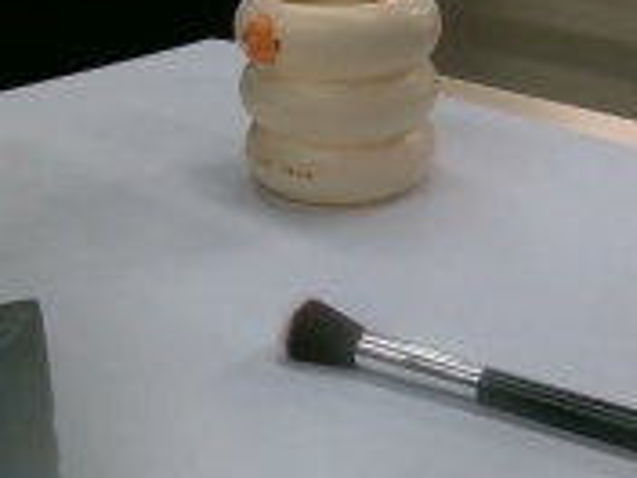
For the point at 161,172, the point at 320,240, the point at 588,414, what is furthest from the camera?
the point at 161,172

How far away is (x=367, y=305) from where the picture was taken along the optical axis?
31.9 cm

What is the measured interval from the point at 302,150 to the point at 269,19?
6.3 cm

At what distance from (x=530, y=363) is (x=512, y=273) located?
0.065 metres

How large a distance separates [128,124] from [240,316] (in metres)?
0.255

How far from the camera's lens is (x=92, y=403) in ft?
0.891

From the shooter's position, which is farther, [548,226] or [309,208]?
[309,208]

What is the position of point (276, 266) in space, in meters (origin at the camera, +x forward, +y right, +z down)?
(0.350, -0.018, 0.012)

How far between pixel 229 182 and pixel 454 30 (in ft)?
4.726

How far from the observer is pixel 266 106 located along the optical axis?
38.8cm

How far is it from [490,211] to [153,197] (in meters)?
0.175

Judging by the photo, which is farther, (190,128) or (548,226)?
(190,128)

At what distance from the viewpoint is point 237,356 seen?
0.292m

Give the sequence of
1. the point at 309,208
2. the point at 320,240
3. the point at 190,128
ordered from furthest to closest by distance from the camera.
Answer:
the point at 190,128 → the point at 309,208 → the point at 320,240

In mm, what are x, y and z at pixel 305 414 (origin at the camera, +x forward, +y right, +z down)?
(261, -4, 59)

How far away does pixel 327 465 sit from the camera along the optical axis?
0.786 feet

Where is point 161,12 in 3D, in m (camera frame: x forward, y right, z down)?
(1.090, -0.211, -0.305)

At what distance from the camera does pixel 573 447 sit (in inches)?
9.44

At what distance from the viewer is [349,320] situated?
0.286m

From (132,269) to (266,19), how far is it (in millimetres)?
129

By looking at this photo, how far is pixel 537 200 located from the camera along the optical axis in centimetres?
39.9

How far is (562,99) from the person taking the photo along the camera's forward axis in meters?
1.638
